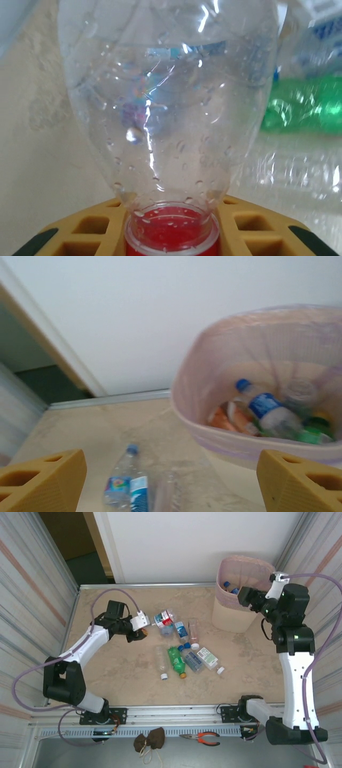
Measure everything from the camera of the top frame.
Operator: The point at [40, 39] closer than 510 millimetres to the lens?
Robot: yes
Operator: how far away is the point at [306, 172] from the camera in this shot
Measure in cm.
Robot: Maybe 22.1 centimetres.
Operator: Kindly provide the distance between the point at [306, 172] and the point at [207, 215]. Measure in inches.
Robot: Just about 8.0 inches.
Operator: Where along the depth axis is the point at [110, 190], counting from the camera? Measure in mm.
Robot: The point at [110, 190] sits about 256 millimetres away.
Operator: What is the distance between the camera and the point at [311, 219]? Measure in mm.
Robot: Approximately 207 millimetres.
